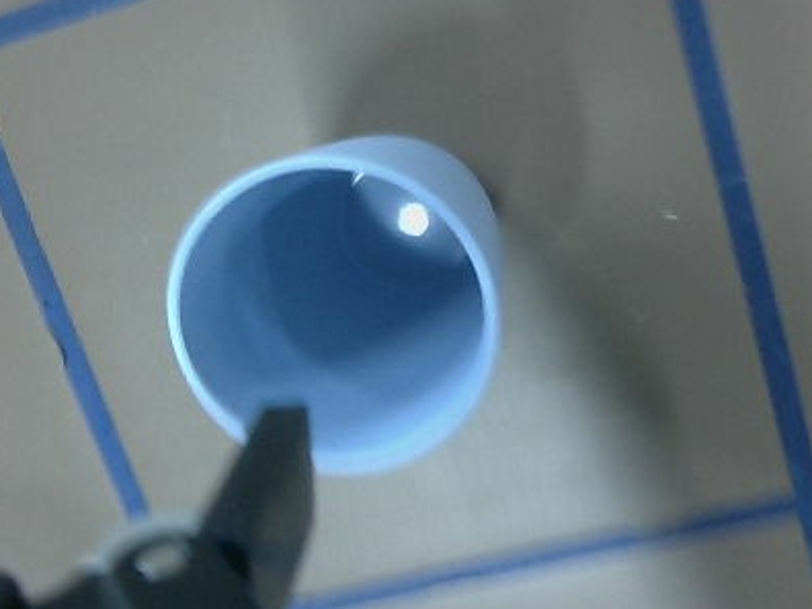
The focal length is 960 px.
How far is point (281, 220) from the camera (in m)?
0.282
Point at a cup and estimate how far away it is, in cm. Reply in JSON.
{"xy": [337, 273], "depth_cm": 31.0}
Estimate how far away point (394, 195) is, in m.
0.318
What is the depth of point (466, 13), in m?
0.304
